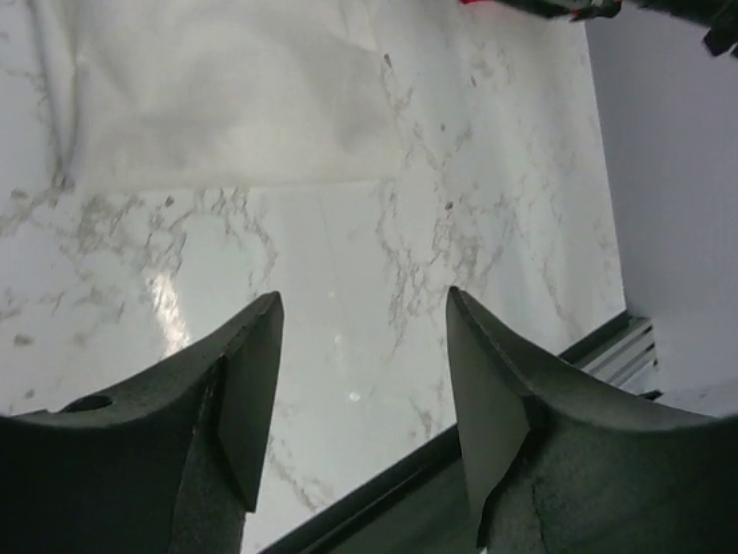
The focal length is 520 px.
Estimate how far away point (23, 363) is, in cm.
31.9
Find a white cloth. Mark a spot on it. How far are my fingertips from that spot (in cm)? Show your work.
Where the fingertips would meet: at (361, 301), depth ≈ 14.9 cm
White cloth: at (210, 50), depth ≈ 37.1 cm
Ahead = object depth − fingertip depth = 37.1 − 14.9 = 22.2 cm
Right of the fingertips ≈ -11.1 cm
Down from the fingertips ≈ -15.1 cm
Total distance = √(ahead² + right² + down²) = √(22.2² + (-11.1)² + (-15.1)²) = 29.1 cm
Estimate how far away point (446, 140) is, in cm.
56.3
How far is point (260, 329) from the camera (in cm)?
11.6
